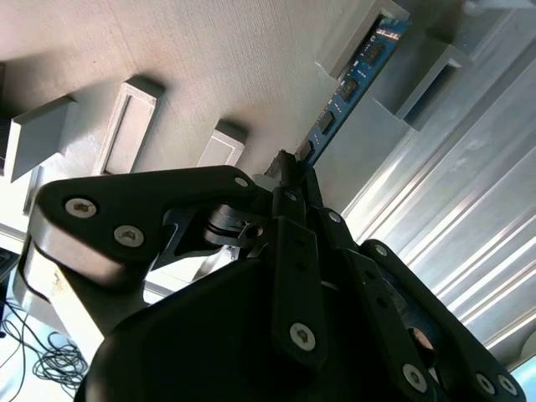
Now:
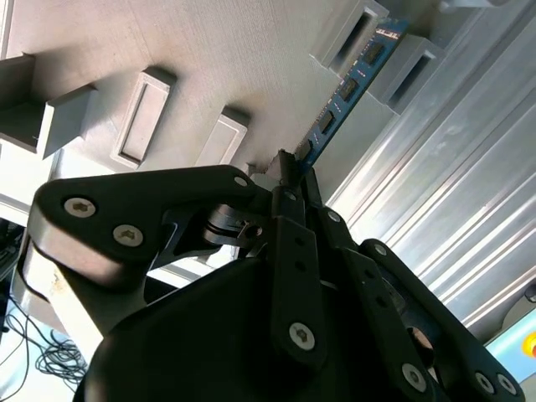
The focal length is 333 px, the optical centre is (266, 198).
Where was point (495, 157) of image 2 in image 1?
[520, 174]
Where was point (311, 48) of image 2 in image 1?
[317, 55]
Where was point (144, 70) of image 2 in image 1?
[127, 80]
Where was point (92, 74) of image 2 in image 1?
[70, 84]
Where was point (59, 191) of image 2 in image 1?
on the gripper
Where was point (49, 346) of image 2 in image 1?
[46, 351]
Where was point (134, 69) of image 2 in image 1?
[116, 78]
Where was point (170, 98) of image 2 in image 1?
[157, 111]
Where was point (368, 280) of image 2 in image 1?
on the gripper
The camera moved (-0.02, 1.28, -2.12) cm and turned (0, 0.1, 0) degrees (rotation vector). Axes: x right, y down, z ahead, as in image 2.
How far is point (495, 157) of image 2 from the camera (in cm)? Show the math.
In image 1: (520, 174)
Lens distortion: small
With the camera's turn undone = (520, 174) rotated by (0, -0.1, 0) degrees = (519, 174)
Parallax in x = 519 − 495 = 24 px
Pixels from centre = 519 − 266 = 253 px
Depth = (focal length × move right − pixels from centre × move ahead) ÷ parallax = (333 × (-0.02) − 253 × (-2.12)) ÷ 24 = (-6.66 − (-536.36)) ÷ 24 = 529.7 ÷ 24 = 22.1 cm
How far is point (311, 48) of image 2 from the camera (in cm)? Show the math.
In image 1: (317, 55)
Lens distortion: small
With the camera's turn undone = (317, 55) rotated by (0, -0.1, 0) degrees = (316, 55)
Parallax in y = 55 − 48 = 7 px, too small to triangulate
Depth by eye ≈ 17.7 cm
